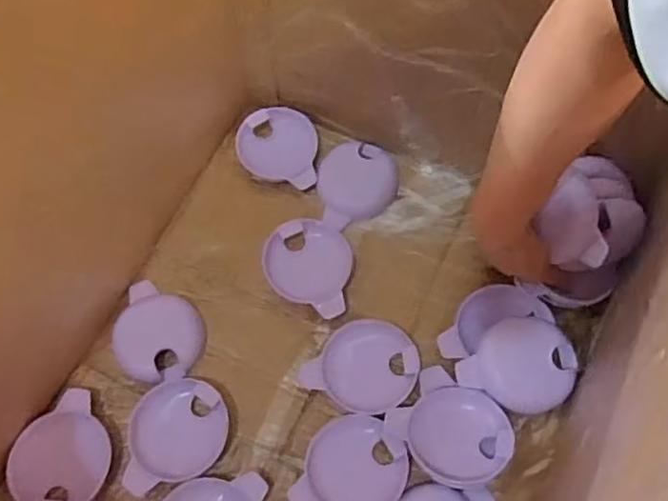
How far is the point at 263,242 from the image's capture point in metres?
0.700

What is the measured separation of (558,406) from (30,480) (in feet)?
1.538

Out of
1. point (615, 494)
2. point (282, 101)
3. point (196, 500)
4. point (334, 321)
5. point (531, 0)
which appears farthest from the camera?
point (282, 101)

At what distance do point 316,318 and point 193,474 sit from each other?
0.184 meters

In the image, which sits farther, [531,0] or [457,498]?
[457,498]

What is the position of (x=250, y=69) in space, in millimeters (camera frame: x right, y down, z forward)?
(-89, -192, 699)

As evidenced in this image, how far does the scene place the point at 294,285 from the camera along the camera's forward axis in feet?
2.206

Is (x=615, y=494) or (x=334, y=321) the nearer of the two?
(x=615, y=494)

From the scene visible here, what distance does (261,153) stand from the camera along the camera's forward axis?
731 millimetres

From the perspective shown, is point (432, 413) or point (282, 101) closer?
point (432, 413)

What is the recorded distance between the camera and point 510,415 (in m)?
0.614

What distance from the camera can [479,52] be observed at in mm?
569

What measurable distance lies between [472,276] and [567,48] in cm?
33.2

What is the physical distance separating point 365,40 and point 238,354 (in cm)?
32.2

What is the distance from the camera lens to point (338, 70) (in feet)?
2.169

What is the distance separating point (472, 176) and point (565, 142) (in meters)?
0.284

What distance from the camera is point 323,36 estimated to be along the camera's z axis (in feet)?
2.045

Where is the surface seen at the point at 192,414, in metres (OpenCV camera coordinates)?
(-0.130, 0.151, 0.611)

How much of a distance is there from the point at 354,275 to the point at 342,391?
0.122 meters

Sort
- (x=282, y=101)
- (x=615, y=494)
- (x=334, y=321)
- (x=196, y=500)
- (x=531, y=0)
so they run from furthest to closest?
(x=282, y=101), (x=334, y=321), (x=196, y=500), (x=531, y=0), (x=615, y=494)

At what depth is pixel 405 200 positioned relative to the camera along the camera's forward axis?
71.9cm

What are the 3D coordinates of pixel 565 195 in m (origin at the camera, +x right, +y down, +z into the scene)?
(0.197, -0.047, 0.572)

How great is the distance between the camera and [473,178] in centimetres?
72.1
